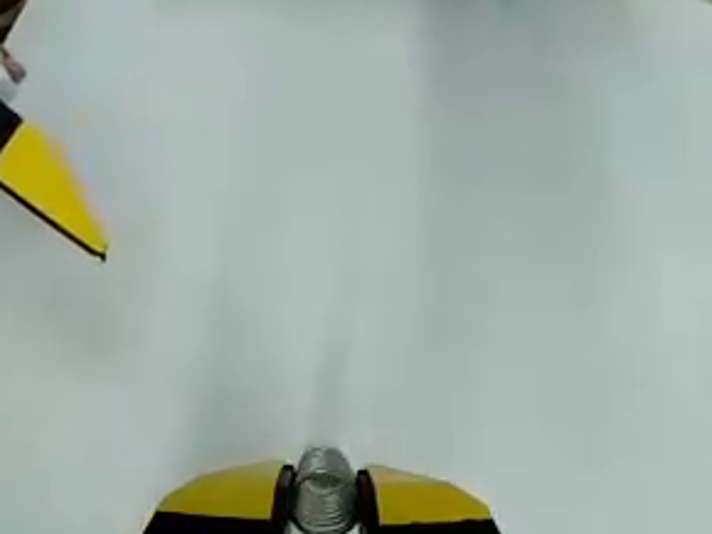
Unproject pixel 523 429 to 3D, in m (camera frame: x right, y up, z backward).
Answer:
(0.076, -0.073, -0.219)

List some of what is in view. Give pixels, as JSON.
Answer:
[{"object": "spring", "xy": [323, 490]}]

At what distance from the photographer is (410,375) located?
0.731 feet

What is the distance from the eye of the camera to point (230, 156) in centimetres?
25.1

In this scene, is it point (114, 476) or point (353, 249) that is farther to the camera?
point (353, 249)

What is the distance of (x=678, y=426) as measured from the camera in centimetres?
22.6

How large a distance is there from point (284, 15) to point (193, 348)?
20.4 cm

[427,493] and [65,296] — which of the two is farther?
[65,296]

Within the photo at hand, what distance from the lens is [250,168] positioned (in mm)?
250

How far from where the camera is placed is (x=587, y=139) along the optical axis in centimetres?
27.9

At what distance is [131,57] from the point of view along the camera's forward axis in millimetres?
268

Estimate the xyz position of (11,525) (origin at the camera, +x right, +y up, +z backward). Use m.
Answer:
(-0.152, -0.120, -0.177)

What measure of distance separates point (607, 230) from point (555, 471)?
129mm

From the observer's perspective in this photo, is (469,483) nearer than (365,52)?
Yes

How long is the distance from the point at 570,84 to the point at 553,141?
0.052 m

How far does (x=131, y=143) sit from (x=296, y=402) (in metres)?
0.156

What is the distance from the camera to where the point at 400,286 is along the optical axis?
23.7cm

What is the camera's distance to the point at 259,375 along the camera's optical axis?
21.6 cm
